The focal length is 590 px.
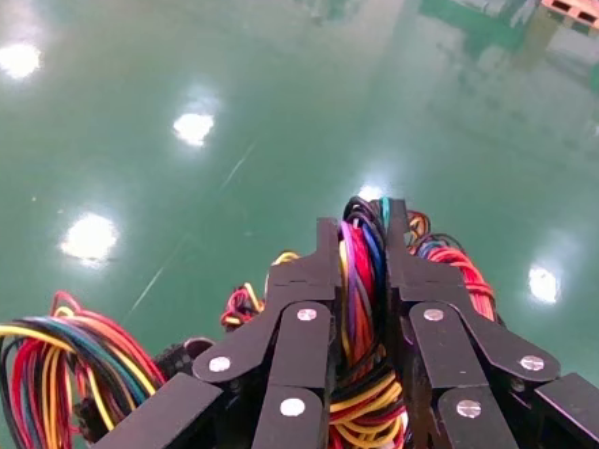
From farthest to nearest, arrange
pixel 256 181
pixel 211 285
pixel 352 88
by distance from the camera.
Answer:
pixel 352 88 > pixel 256 181 > pixel 211 285

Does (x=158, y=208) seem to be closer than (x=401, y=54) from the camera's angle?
Yes

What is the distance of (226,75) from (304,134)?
1.458 ft

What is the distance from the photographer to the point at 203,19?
2760 mm

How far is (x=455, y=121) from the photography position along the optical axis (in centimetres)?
285.2

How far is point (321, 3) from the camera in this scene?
133.53 inches

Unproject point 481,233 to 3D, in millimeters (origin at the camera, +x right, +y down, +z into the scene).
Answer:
(698, 37, 2245)

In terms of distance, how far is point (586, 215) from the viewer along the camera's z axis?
2.59m

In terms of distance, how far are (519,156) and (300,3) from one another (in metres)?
1.47

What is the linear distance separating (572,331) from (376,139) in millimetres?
1054

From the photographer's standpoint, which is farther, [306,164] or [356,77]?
[356,77]

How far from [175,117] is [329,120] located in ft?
2.08

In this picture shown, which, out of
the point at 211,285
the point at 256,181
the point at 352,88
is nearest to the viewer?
the point at 211,285

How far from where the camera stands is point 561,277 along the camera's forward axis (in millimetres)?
2195

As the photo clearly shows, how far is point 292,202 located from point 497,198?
0.99 m

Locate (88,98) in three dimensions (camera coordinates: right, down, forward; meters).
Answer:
(-0.716, -0.430, 2.045)

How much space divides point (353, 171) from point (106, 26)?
3.899 feet

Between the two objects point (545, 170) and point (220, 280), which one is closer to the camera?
point (220, 280)

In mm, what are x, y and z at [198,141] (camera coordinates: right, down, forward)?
(-342, -283, 2046)

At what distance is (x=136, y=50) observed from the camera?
2370 millimetres

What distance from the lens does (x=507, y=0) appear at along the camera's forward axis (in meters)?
4.87

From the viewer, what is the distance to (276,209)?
1.90 meters

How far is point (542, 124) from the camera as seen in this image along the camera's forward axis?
317.1cm
